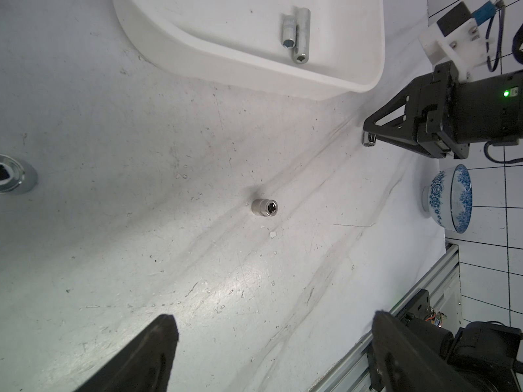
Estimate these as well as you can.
<question>Exercise: find the lateral displacement from the fingertips to the blue patterned bowl seen at (448, 201). Give it in centimeters.</question>
<answer>31.8 cm to the right</answer>
<question>How far in front of the end effector tip, along its axis, is the blue patterned bowl seen at (448, 201) (centimeters)?</question>
<answer>approximately 27.5 cm</answer>
